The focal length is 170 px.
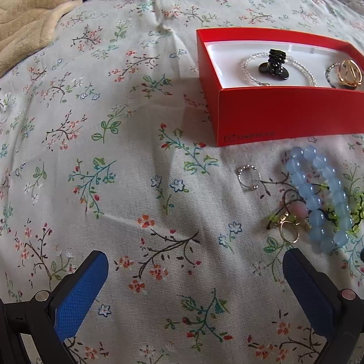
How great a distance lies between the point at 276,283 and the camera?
111 millimetres

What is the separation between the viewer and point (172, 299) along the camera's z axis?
4.51 inches

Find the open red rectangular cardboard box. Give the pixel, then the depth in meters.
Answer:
(289,112), 0.124 meters

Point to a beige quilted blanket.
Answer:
(9, 36)

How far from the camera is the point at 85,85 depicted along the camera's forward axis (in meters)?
0.204

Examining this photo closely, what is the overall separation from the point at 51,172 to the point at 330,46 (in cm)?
31.6

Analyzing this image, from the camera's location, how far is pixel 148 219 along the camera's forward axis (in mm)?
138

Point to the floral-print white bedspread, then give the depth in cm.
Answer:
(112, 168), 15.4 cm

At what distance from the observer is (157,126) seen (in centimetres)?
16.2

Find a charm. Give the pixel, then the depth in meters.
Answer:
(289, 231), 0.125 meters

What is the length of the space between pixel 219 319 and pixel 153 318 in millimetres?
43

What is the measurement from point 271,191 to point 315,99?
7.5 cm

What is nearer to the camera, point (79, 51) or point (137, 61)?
point (137, 61)

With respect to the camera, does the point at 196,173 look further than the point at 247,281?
Yes

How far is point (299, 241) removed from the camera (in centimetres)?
12.1

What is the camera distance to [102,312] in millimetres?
114

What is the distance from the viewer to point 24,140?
7.77 inches

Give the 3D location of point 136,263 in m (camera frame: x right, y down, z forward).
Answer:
(-0.031, 0.054, 0.126)

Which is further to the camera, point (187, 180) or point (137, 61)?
point (137, 61)

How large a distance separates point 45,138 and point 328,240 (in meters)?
0.280

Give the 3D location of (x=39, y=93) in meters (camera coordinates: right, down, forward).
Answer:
(-0.214, -0.131, 0.229)
